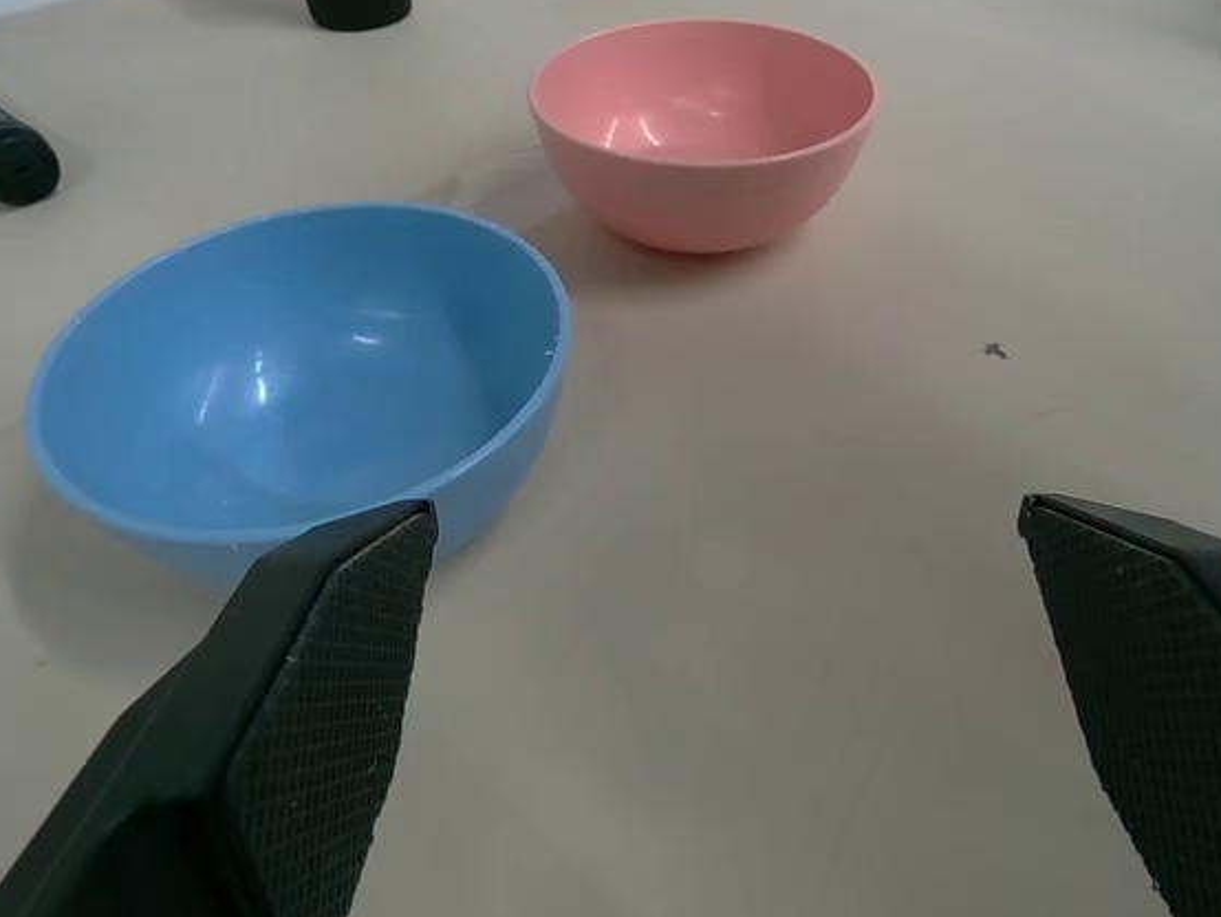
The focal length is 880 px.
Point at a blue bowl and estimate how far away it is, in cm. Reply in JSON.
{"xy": [296, 384], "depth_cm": 27.9}
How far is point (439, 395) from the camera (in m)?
0.278
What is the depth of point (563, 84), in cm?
34.6
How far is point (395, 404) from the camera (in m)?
0.277
